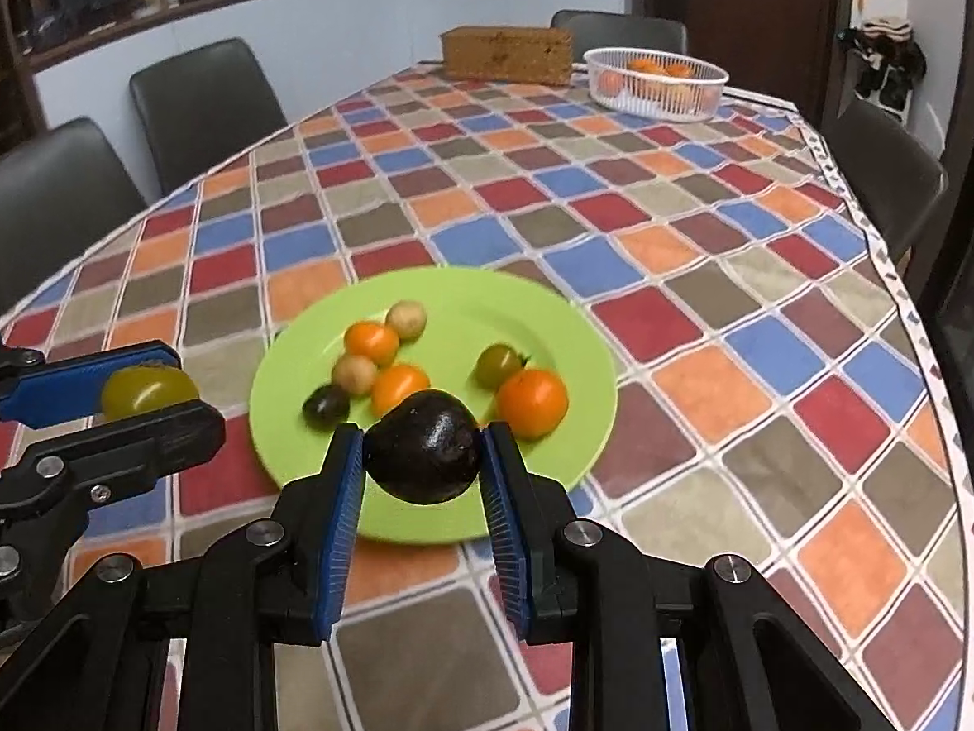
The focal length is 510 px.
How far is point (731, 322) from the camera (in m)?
0.34
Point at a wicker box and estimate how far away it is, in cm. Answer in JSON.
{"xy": [508, 54], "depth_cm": 88.9}
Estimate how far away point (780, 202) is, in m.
0.48
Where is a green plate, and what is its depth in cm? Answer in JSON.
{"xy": [498, 301], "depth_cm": 35.9}
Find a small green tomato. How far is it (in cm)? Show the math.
Location: (499, 363)
Opposite edges: (476, 382), (515, 349)
Span in pixels = √((515 − 476)² + (382 − 349)²) = 51 px
Real span ≈ 3.1 cm
Distance from the camera = focal length × real span / span in pixels = 510 × 3.1 / 51 = 31.0 cm
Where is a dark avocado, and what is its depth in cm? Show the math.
Location: (425, 450)
Opposite edges: (381, 488), (472, 415)
Span in pixels = √((472 − 381)² + (488 − 415)²) = 117 px
Real span ≈ 2.9 cm
Distance from the camera = focal length × real span / span in pixels = 510 × 2.9 / 117 = 12.6 cm
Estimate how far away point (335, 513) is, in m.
0.09
